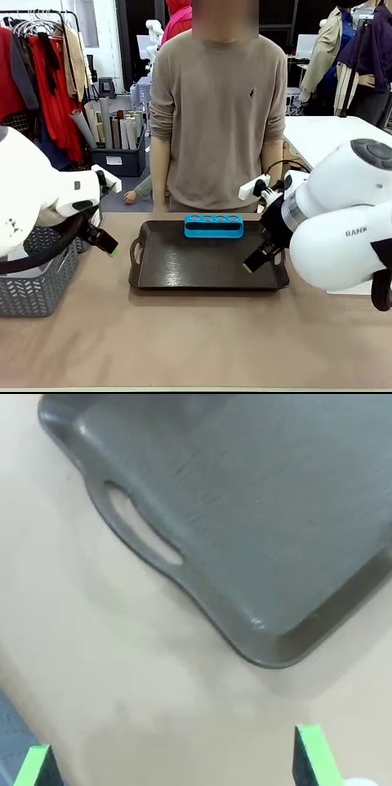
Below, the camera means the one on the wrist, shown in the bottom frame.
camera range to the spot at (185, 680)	11.7 in
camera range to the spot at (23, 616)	12.3 in
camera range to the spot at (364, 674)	11.4 in
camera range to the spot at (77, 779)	11.3 in
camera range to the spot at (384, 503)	12.1 in
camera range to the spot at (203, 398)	13.1 in
